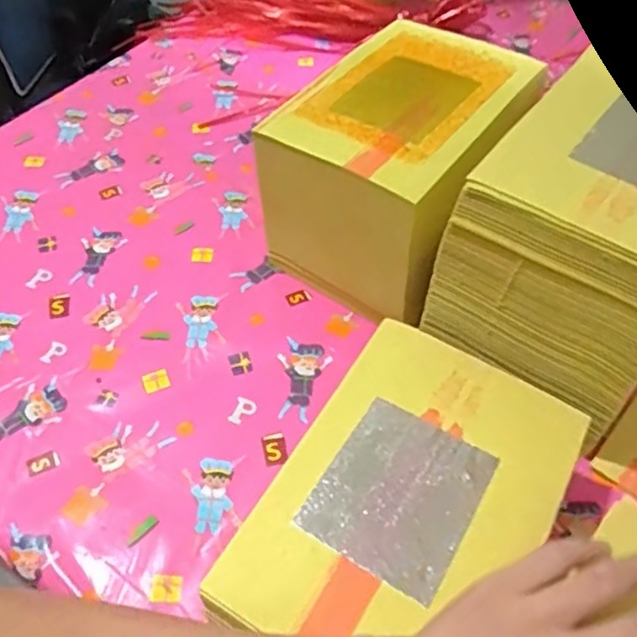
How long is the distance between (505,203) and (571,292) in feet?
0.235

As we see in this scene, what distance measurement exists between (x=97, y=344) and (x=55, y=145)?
28.2 cm

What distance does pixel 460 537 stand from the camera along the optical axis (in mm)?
383

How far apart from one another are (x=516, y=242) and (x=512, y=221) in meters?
0.016

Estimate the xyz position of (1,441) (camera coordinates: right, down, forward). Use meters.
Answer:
(-0.250, 0.097, 0.504)

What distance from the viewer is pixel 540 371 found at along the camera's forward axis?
18.63 inches

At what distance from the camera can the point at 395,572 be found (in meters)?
0.372

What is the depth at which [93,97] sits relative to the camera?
0.770 m

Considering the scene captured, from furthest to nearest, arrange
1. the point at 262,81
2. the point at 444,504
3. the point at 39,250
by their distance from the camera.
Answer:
1. the point at 262,81
2. the point at 39,250
3. the point at 444,504

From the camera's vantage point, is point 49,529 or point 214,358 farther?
point 214,358

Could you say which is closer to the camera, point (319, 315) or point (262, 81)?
point (319, 315)

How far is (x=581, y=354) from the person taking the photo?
17.42 inches

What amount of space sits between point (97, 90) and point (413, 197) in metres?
0.502

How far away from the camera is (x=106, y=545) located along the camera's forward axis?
0.459m

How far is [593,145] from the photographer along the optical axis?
433 mm

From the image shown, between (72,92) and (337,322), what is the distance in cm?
46.5

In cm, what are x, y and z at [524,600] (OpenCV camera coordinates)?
(9.0, 12.3, 27.9)

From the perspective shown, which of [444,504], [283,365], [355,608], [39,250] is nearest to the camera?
[355,608]

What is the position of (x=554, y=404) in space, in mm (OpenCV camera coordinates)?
(160, 59, 436)

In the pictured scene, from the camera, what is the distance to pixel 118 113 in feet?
2.497

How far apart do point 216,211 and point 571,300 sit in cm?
37.8

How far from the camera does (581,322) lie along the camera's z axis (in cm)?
42.4

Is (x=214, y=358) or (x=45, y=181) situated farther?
(x=45, y=181)
